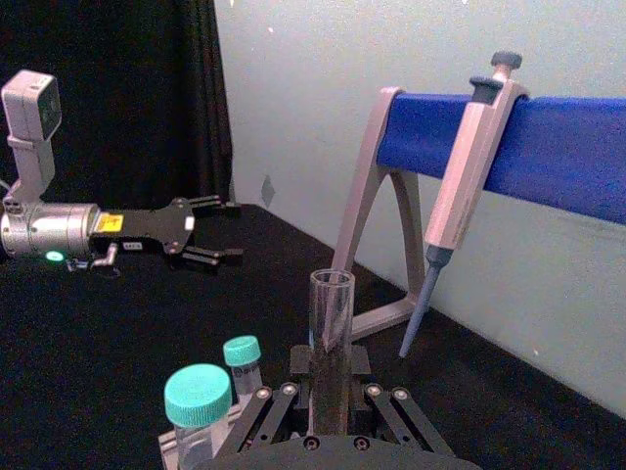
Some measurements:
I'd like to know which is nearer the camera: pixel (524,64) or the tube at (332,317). the tube at (332,317)
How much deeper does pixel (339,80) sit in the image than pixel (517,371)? about 7.8 inches
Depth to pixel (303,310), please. about 19.7 inches
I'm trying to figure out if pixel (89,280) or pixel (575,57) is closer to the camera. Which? pixel (575,57)
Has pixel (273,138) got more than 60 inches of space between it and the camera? no
